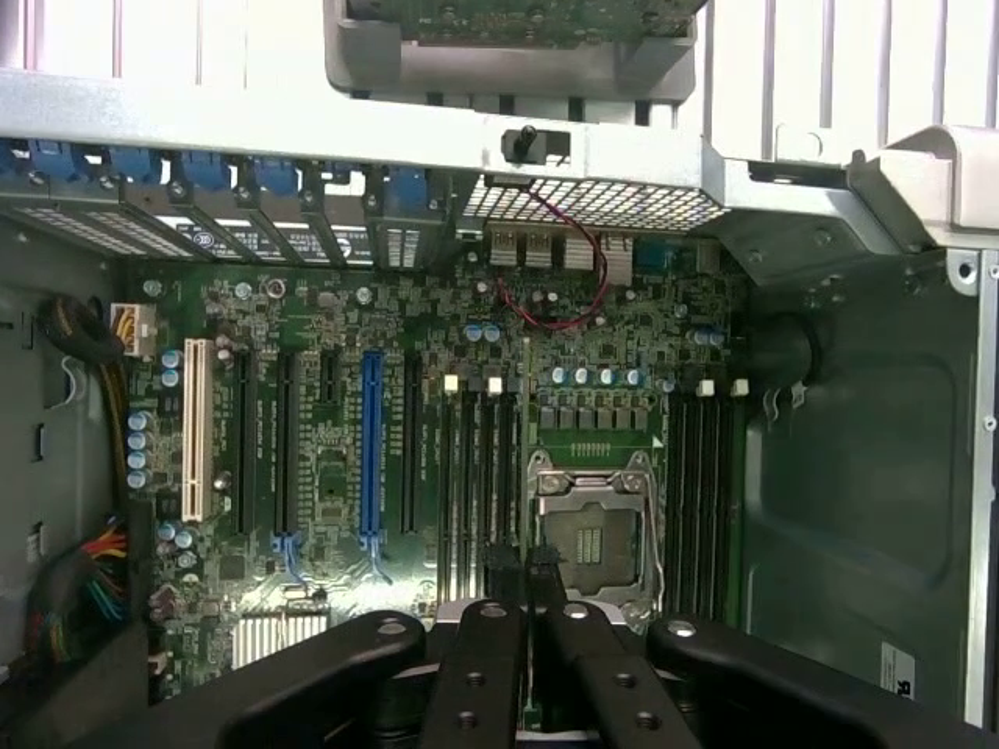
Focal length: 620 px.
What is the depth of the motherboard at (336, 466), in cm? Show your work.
Actual span ≈ 28.2 cm
Edges: (128, 480), (687, 445)
Span in pixels = sqrt((687 - 128)^2 + (480 - 445)^2) = 560 px
Distance from the camera = focal length * actual span / span in pixels = 620 * 28.2 / 560 = 31.2 cm
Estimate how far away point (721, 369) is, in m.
0.341
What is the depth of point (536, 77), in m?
0.337
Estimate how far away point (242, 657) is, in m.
0.294
